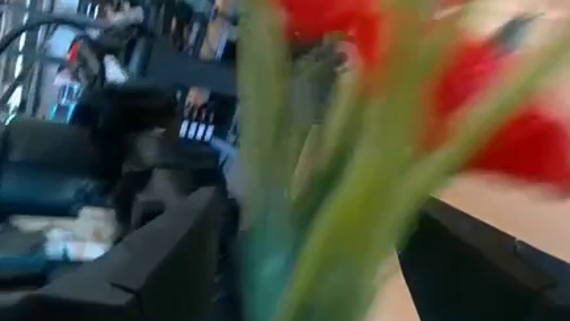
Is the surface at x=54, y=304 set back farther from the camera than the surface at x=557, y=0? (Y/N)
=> N
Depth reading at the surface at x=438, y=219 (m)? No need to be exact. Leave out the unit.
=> 0.09
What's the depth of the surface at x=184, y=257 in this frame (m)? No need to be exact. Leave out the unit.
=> 0.07
